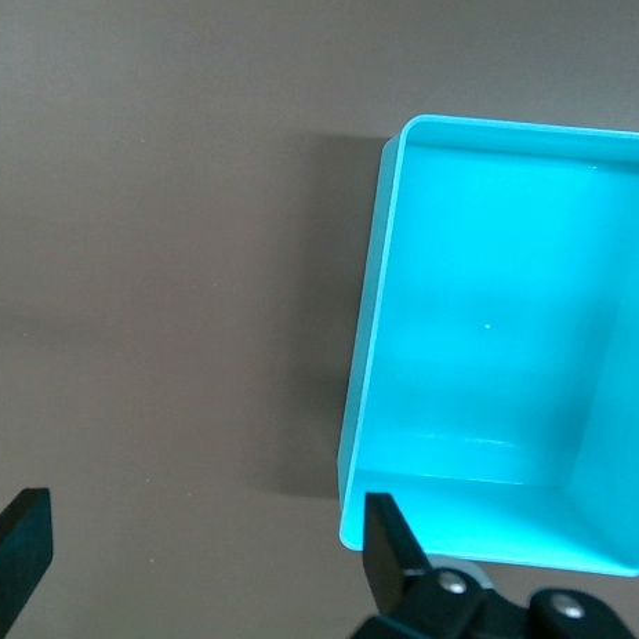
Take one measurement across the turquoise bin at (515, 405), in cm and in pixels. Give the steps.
Real size ~ 31.8 cm
Edges: (502, 560), (544, 126)
Size in the image = sqrt((544 - 502)**2 + (560 - 126)**2) = 436 px
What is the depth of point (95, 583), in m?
0.56
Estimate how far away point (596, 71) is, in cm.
40.3
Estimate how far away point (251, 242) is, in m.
0.45
